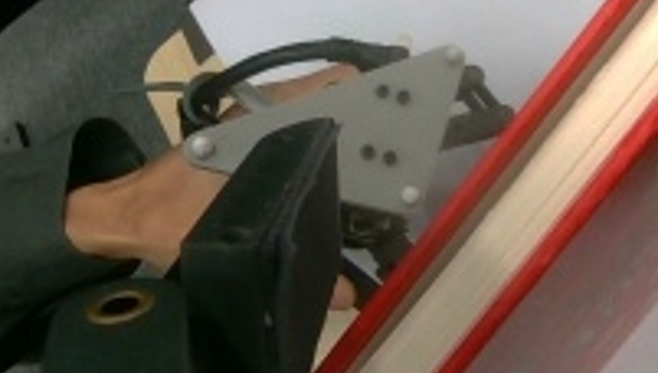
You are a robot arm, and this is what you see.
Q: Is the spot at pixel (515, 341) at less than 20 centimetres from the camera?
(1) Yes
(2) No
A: (1)
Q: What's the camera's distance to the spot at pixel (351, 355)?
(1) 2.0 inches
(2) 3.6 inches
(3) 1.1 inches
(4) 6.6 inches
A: (2)
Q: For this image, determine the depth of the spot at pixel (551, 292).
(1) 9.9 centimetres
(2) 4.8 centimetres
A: (1)
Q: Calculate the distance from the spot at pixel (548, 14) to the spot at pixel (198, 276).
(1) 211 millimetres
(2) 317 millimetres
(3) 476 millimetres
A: (2)
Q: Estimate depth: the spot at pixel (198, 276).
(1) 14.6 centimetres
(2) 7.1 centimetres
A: (2)
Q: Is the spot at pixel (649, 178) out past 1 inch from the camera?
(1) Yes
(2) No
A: (1)
